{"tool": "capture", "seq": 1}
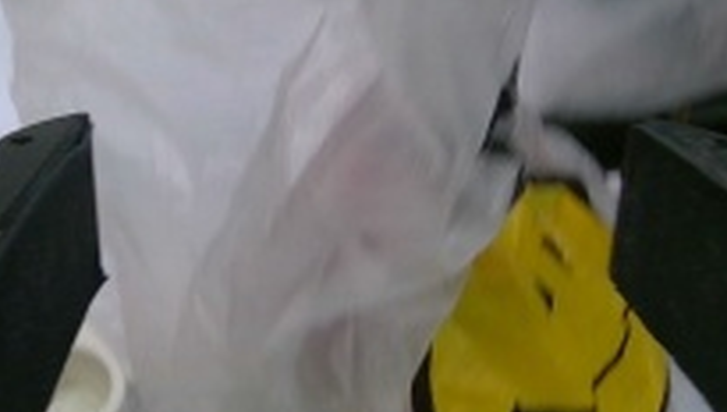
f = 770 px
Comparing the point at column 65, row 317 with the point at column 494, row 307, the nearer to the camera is the point at column 65, row 317.
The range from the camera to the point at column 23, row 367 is 0.076m.
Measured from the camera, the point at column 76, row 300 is 0.092m away.
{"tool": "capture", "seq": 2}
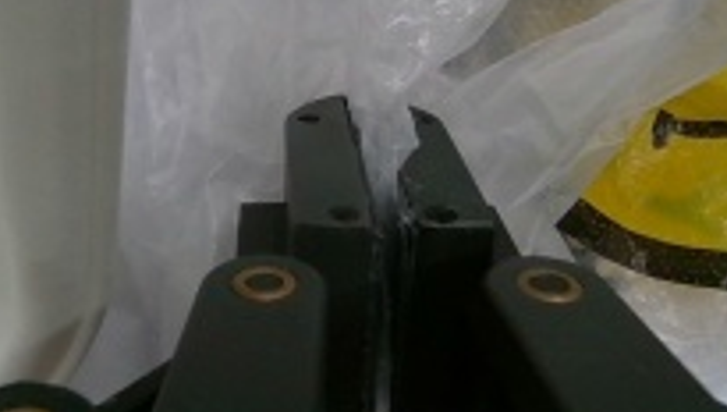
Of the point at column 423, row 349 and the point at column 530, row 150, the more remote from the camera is the point at column 530, row 150.
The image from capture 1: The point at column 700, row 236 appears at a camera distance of 0.090m.
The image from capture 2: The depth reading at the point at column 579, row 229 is 0.118m.
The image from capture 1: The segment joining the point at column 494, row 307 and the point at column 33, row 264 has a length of 0.147m.
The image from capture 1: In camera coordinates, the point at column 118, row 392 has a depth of 0.137m.
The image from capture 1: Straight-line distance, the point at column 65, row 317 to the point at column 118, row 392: 0.053m.
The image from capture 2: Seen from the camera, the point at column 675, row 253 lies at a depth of 0.120m.
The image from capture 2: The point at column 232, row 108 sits 0.106m from the camera.
